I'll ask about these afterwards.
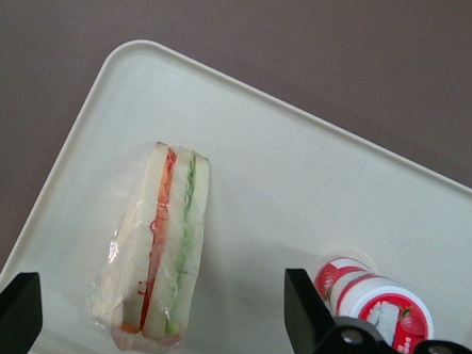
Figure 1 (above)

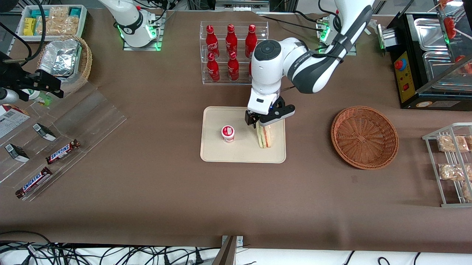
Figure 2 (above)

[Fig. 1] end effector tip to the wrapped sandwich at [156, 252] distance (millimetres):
86
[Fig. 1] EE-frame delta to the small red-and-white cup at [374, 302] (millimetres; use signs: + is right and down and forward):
[117, 60, 61]
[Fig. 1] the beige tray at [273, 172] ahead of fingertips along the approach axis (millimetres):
171
